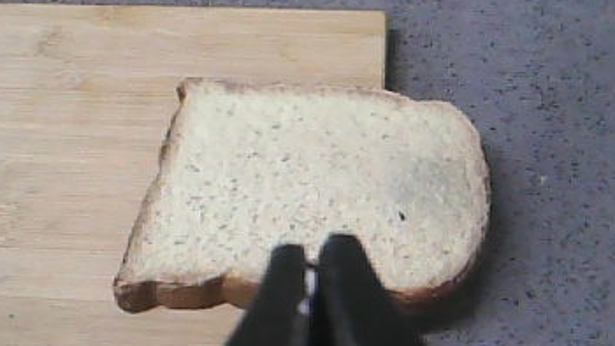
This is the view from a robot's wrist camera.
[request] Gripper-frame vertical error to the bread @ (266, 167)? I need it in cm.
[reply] Shift 9.3 cm down.
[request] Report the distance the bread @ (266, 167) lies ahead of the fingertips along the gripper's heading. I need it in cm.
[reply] That'd be 22.3 cm.
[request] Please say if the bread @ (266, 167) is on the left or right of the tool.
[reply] It's left for the bread @ (266, 167).
